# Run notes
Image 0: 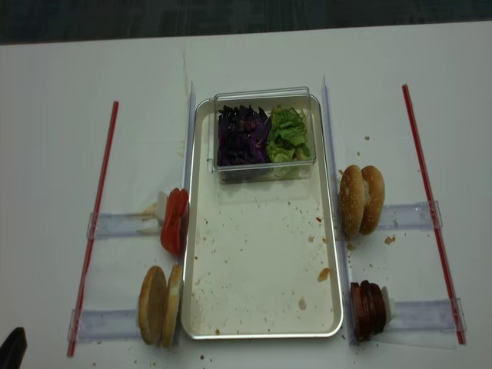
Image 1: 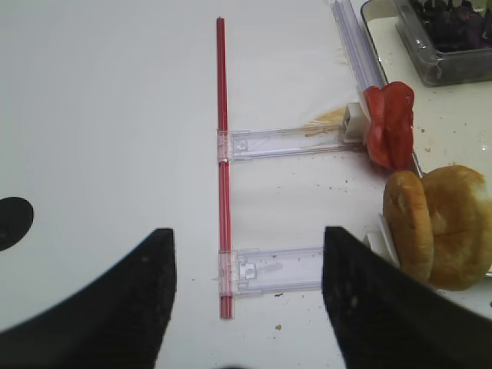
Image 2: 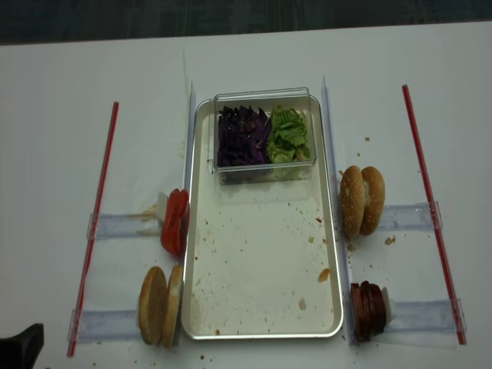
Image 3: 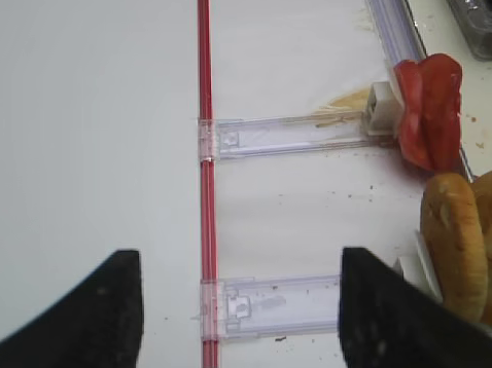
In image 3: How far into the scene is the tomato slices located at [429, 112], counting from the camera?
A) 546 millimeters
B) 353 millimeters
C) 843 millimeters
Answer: B)
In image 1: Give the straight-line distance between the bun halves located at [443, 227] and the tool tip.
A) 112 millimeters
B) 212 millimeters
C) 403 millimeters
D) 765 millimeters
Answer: B)
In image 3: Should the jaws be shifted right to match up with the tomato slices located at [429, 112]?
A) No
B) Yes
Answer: B)
